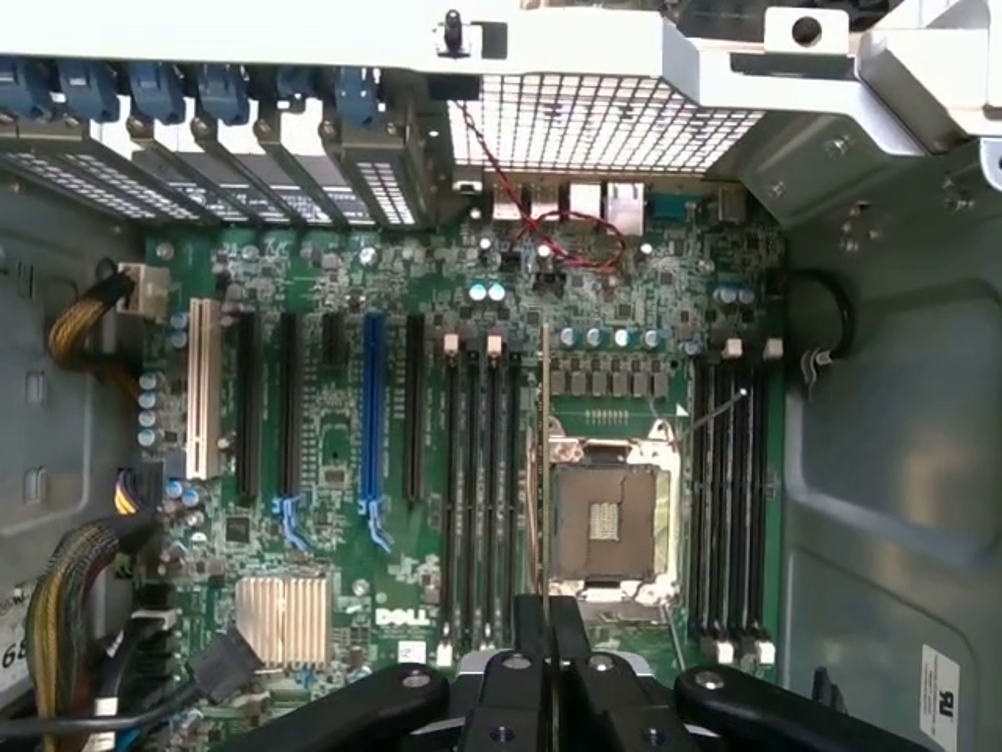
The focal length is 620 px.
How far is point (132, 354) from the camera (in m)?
0.300
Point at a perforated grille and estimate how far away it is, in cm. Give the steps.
Location: (595, 127)
Edges: (476, 122), (748, 129)
Apparent span = √((748 − 476)² + (129 − 122)²) = 272 px
Physical span ≈ 10.1 cm
Depth = focal length × physical span / apparent span = 620 × 10.1 / 272 = 23.0 cm
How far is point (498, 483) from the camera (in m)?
0.310
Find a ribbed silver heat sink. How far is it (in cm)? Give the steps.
Location: (284, 616)
Edges: (235, 620), (329, 620)
Apparent span = 329 − 235 = 94 px
Physical span ≈ 4.5 cm
Depth = focal length × physical span / apparent span = 620 × 4.5 / 94 = 29.7 cm
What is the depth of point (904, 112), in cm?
17.5
